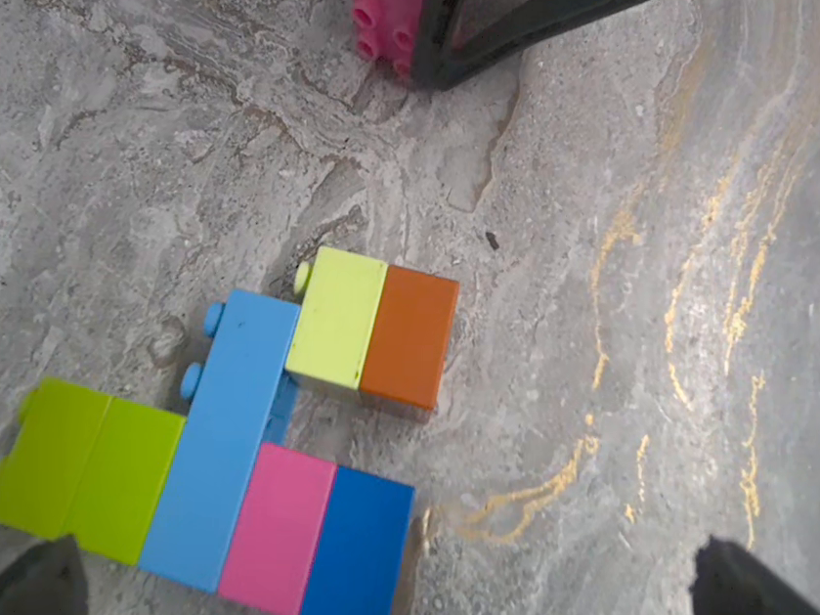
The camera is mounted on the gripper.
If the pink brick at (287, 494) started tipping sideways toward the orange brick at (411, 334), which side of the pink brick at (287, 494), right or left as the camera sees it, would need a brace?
right

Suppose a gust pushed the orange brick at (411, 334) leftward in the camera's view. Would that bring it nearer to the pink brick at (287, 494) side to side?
yes

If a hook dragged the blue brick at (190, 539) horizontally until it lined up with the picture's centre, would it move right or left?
right

